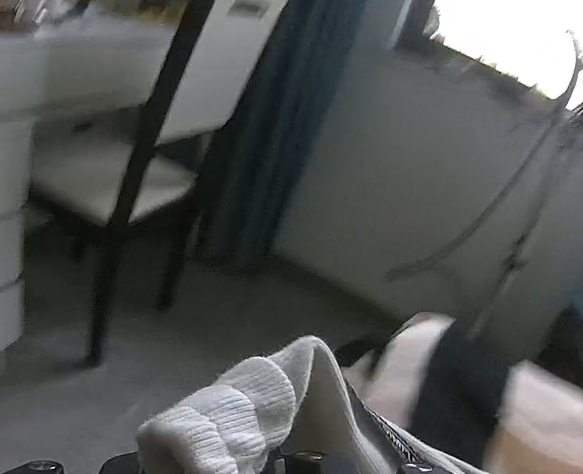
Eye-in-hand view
Input: Which lies at a shorter distance from the camera: the surface at (563, 42) or the surface at (5, 317)?
Output: surface at (5, 317)
Input: Which of the surface at (83, 236) and the surface at (423, 222) is the camera farther from?
Output: surface at (423, 222)
Input: Say which is nearer to the lens: the surface at (22, 187) or the surface at (360, 187).
Output: surface at (22, 187)
